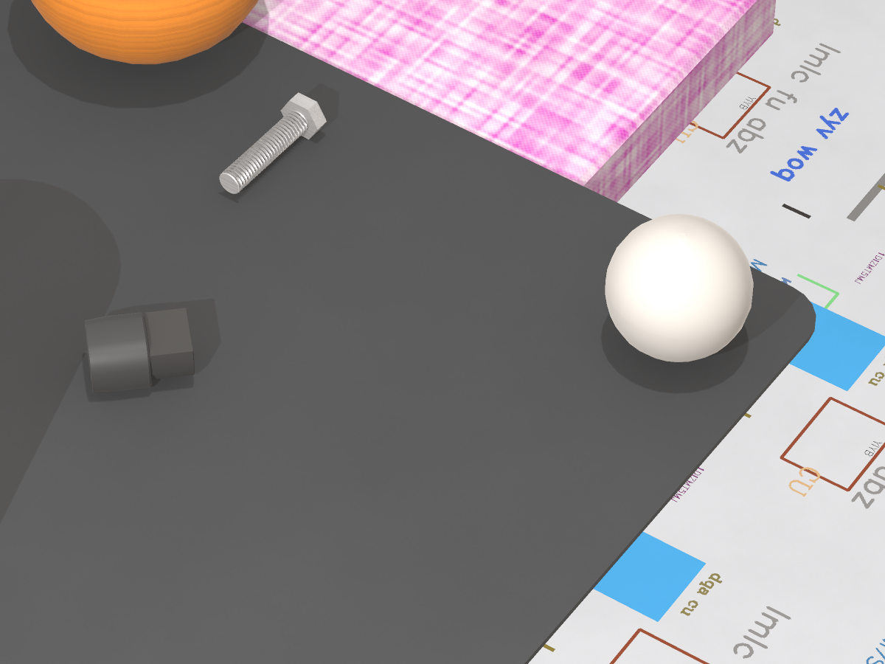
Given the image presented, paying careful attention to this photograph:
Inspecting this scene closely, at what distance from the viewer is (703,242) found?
3.541ft

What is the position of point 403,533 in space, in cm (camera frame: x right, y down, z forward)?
(-1.1, 5.6, 105.9)

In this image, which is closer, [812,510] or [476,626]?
[476,626]

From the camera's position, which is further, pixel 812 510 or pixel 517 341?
pixel 812 510

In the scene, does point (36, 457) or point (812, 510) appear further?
point (812, 510)

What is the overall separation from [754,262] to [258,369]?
102.7 centimetres

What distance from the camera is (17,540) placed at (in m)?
1.057

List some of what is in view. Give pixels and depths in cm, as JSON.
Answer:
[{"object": "bolt", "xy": [274, 142], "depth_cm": 115.5}]

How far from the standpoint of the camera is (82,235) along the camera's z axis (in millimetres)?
1140

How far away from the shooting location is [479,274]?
1.129m

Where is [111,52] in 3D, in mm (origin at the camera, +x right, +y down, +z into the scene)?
(-102, -86, 1165)

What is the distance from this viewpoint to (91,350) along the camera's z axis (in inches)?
42.65

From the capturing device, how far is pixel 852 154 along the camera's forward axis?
7.094 feet

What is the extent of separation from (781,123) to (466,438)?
1.122 meters

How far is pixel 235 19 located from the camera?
1169 millimetres

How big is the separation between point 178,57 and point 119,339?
12.3 centimetres

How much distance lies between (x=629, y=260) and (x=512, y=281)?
56 mm

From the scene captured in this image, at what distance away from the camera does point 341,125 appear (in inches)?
46.20
